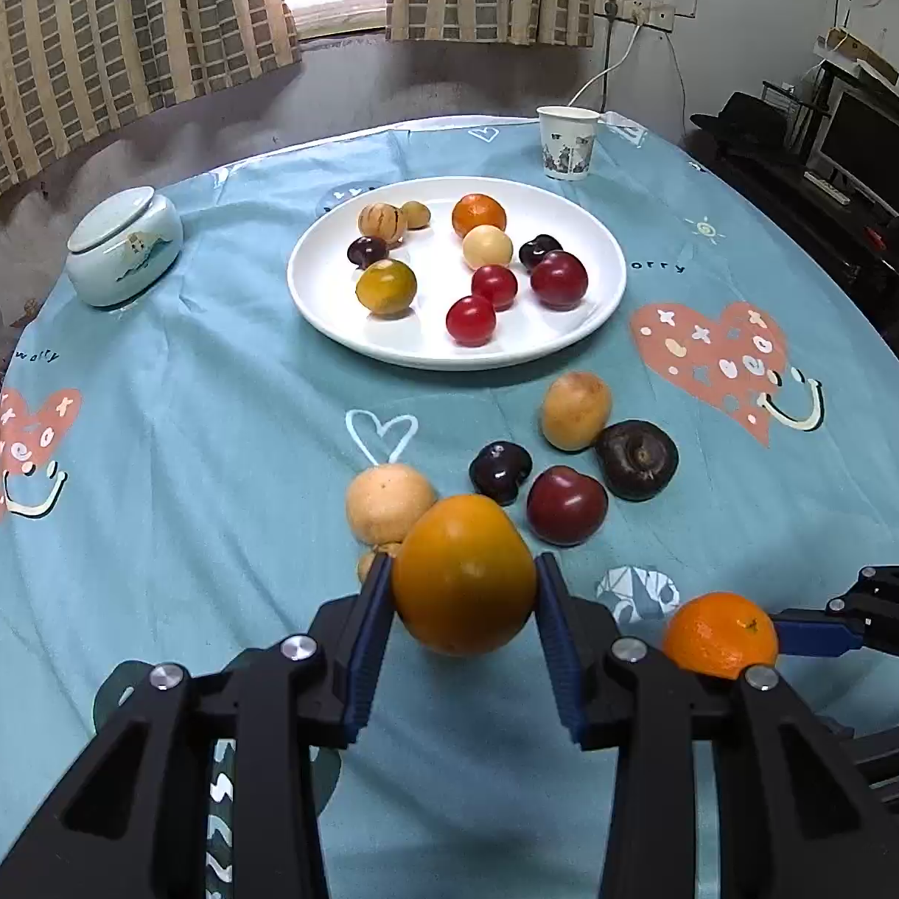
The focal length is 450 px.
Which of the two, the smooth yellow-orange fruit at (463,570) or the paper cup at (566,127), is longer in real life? paper cup
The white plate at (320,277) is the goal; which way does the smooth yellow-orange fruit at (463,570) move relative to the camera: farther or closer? farther
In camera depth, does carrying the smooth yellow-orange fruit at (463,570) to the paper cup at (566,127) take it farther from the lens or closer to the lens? farther
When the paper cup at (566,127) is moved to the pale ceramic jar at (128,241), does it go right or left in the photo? left
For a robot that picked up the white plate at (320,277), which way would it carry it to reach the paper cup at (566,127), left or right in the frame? right
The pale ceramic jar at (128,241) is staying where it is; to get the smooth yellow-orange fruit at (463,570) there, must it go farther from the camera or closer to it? farther
